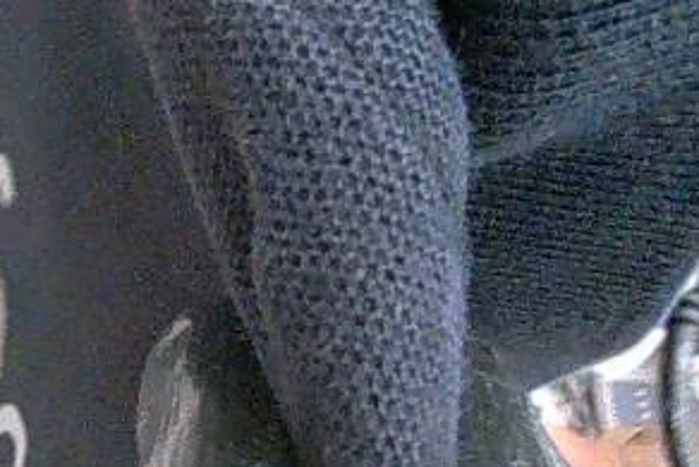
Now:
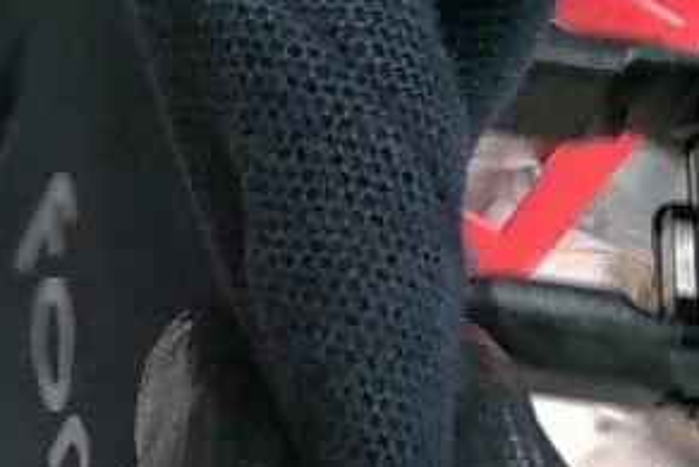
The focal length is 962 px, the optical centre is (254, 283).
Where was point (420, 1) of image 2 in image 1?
on the gripper
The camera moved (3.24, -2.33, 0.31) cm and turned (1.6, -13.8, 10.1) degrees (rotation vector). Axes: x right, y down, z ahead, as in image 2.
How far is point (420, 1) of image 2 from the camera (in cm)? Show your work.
In image 1: it moves with the camera, so can't triangulate
Estimated depth ≈ 6.7 cm
